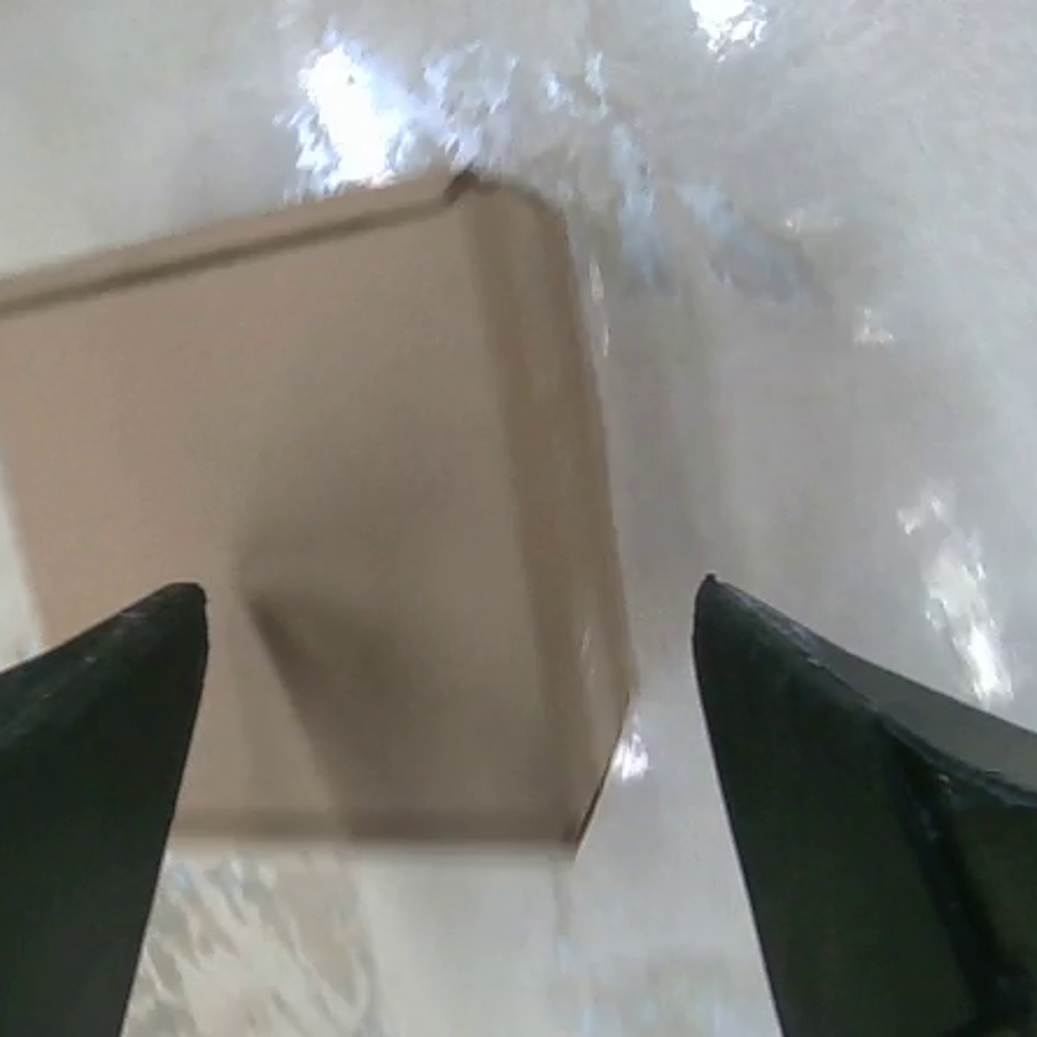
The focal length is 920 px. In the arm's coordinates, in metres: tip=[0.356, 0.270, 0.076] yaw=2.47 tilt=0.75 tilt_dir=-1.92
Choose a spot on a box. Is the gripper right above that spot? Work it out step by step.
Box: pixel (325, 413)
Going straight down, the gripper lands at: (445, 602)
Offset right in the picture ≈ -0.020 m
Offset up in the picture ≈ 0.030 m
Picture right, in the arm's axes = (cos(yaw), sin(yaw)) = (cos(2.47), sin(2.47)) = (-0.783, 0.622)
Picture up, in the arm's axes = (-sin(yaw), cos(yaw)) = (-0.622, -0.783)
Move = offset right * picture right + offset up * picture up = -0.020 * (-0.783, 0.622) + 0.030 * (-0.622, -0.783) = (-0.003, -0.036) m
New position = tip + move = (0.356, 0.270) + (-0.003, -0.036) = (0.353, 0.234) m
Distance to move = sqrt((-0.003)^2 + (-0.036)^2) = 0.036 m
Lined up (within 0.02 m)? 0.036 >= 0.02, so no
